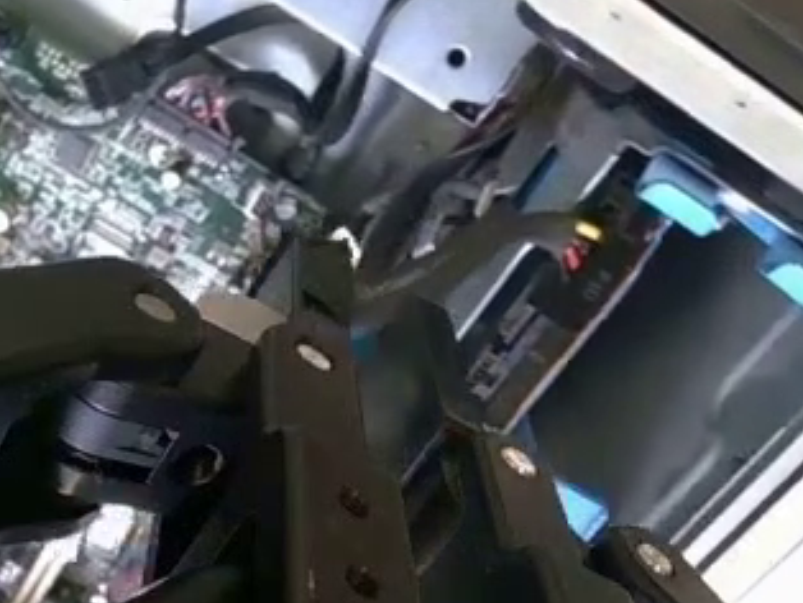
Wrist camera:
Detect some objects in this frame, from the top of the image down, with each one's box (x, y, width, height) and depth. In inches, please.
1. black cable: [82, 5, 215, 102], 12.1 in
2. black cable: [220, 69, 95, 61], 12.8 in

